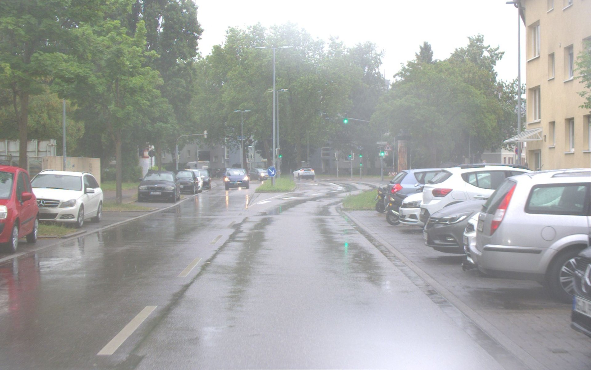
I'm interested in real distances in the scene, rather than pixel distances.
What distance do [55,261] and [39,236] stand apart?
5075mm

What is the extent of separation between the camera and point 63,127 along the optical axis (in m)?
54.5

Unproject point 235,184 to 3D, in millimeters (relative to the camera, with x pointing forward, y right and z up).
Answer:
(74728, -4100, -216)

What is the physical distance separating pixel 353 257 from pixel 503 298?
5611 millimetres

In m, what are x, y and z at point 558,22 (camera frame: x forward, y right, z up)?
(41.25, 10.35, 6.15)

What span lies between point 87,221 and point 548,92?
2394cm

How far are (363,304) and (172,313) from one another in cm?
222

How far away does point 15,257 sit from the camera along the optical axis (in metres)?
18.0

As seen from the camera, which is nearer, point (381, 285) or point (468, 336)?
point (468, 336)

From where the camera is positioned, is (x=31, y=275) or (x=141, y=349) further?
(x=31, y=275)

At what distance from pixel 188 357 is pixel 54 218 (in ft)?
61.4

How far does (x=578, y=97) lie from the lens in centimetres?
3851

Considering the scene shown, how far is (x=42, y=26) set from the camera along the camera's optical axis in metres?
23.7

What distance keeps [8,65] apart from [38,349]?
1836cm

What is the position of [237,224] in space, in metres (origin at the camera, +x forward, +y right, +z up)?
(27.46, -1.45, -1.10)

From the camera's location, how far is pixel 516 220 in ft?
38.7

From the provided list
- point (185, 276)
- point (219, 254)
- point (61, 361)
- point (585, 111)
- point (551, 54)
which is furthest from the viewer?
point (551, 54)

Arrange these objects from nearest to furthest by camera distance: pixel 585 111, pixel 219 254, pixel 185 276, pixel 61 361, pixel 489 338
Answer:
1. pixel 61 361
2. pixel 489 338
3. pixel 185 276
4. pixel 219 254
5. pixel 585 111

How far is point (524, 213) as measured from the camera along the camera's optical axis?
11762 mm

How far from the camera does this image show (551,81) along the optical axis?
42.5 metres

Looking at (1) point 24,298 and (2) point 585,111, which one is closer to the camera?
(1) point 24,298

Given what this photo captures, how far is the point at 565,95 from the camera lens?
40288mm

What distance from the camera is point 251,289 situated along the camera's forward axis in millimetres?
13183
